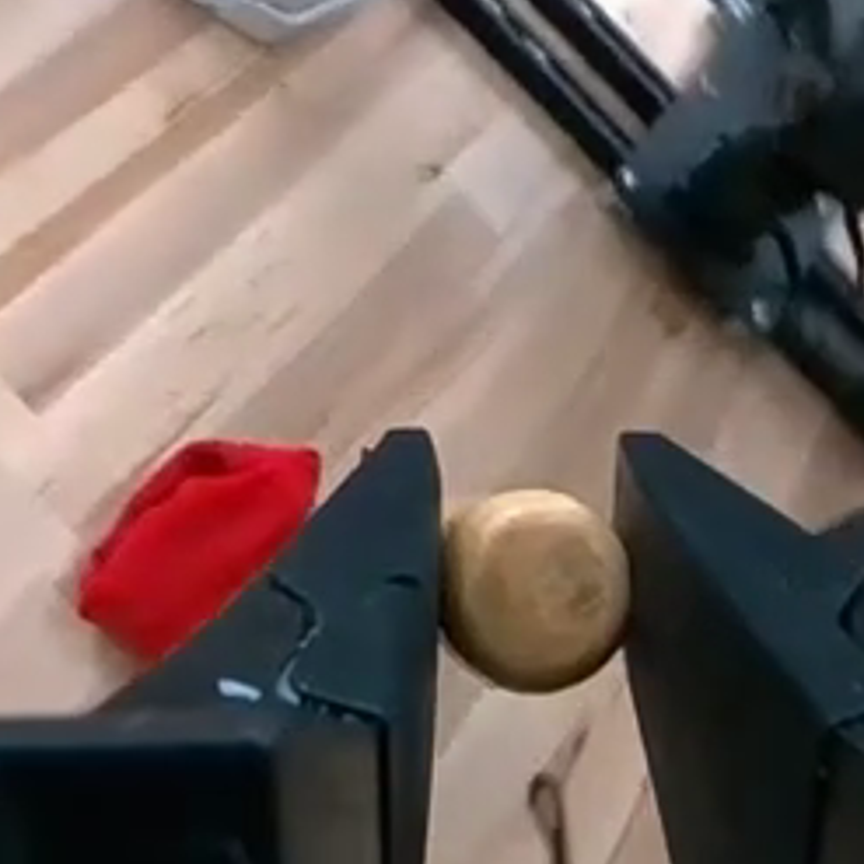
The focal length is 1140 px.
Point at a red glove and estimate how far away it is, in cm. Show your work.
Position in the image: (204, 529)
Edges: (103, 625), (279, 449)
Span in the image = sqrt((279 - 103)**2 + (625 - 449)**2) = 249 px
Physical span ~ 9.1 cm
Distance = focal length * physical span / span in the image = 1140 * 9.1 / 249 = 41.7 cm
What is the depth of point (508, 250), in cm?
61.2
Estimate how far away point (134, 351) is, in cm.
49.1
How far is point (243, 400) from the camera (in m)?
0.507
